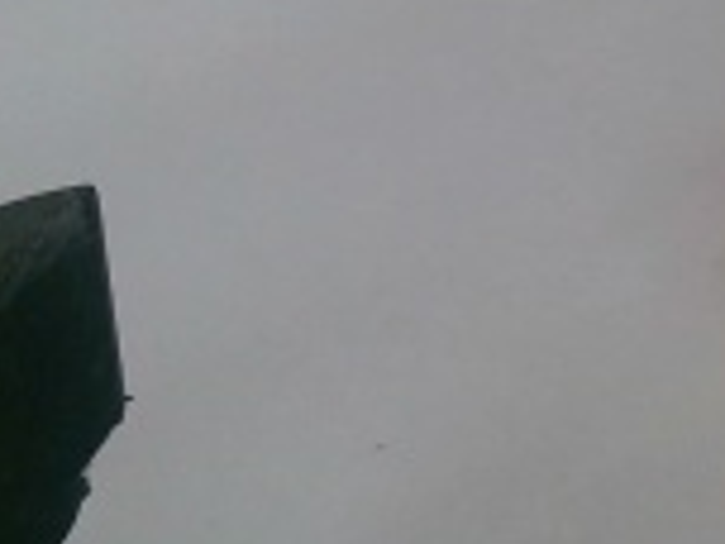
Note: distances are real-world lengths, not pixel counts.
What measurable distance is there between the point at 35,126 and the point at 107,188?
37 millimetres

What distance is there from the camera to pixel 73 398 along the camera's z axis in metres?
0.084

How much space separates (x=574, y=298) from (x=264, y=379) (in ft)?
0.302

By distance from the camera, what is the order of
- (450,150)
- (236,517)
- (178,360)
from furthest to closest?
(450,150)
(178,360)
(236,517)

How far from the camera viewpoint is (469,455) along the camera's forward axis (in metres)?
0.261

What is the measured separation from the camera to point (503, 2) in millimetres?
406

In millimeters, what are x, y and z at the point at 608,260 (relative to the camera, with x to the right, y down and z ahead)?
(76, -4, 311)

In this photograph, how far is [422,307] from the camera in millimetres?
293

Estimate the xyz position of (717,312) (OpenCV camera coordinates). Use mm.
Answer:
(106, 12, 298)

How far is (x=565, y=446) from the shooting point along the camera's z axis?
263 mm

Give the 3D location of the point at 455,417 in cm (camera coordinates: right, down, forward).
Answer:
(2.5, 3.7, 26.8)

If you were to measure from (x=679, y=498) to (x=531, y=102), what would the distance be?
0.528ft

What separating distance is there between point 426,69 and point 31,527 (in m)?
0.310

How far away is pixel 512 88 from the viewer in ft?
1.207

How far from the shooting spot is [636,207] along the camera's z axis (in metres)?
0.328

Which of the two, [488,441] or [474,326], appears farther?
[474,326]

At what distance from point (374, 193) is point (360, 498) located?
0.107m

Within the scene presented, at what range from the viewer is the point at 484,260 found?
308mm

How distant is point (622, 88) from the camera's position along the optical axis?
1.222 feet

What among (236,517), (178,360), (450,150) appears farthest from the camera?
(450,150)

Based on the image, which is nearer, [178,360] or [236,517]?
[236,517]

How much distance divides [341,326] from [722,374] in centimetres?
10.7
